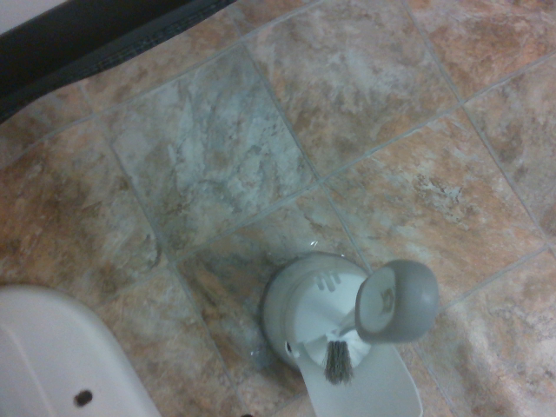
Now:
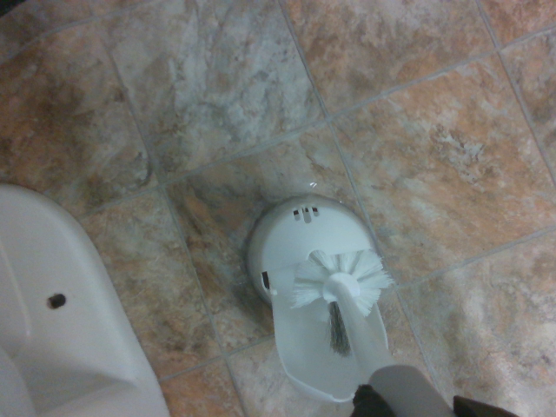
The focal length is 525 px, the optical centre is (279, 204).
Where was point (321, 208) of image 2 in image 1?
[340, 274]
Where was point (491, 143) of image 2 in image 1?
[467, 185]
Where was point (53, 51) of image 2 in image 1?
[53, 150]
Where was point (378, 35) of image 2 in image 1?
[355, 103]
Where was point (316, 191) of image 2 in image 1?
[318, 249]
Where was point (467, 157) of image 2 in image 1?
[449, 200]
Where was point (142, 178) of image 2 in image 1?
[153, 259]
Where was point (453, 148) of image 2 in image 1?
[436, 194]
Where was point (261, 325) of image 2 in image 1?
[285, 387]
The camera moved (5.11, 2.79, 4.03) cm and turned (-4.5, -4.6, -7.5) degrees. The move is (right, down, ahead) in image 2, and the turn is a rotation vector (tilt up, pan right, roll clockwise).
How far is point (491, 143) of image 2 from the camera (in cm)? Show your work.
In image 1: (467, 185)
Lens distortion: small
Without the rotation = (467, 185) rotated by (4.5, 4.6, 7.5) degrees = (521, 171)
Disparity in x = 521 - 491 = 30 px
Pixels from centre = 521 - 279 = 242 px
Depth = (focal length * move right - pixels from centre * move ahead) / disparity = (525 * 5.11 - 242 * 4.03) / 30 = (2682.75 - 975.26) / 30 = 1707.49 / 30 = 56.9 cm
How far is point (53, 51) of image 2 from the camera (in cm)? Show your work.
In image 1: (53, 150)
Lens distortion: small
Without the rotation = (53, 150) rotated by (4.5, 4.6, 7.5) degrees = (110, 84)
Disparity in x = 110 - 53 = 57 px
Pixels from centre = 110 - 279 = -169 px
Depth = (focal length * move right - pixels from centre * move ahead) / disparity = (525 * 5.11 - (-169) * 4.03) / 57 = (2682.75 - (-681.07)) / 57 = 3363.82 / 57 = 59.0 cm
